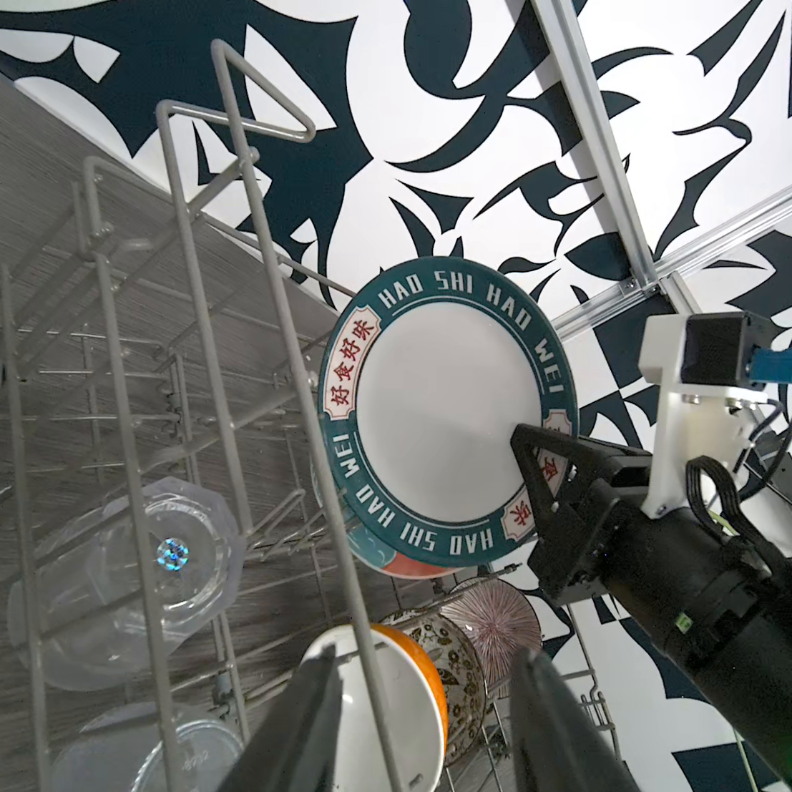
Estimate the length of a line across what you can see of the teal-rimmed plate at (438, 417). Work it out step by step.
Physical size ≈ 20.1 cm
Edge pixels: (410, 260), (483, 564)
Size in the image = sqrt((483 - 410)^2 + (564 - 260)^2) = 313 px
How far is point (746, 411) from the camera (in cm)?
22.2
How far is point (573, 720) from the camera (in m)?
0.070
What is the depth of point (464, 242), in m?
0.718
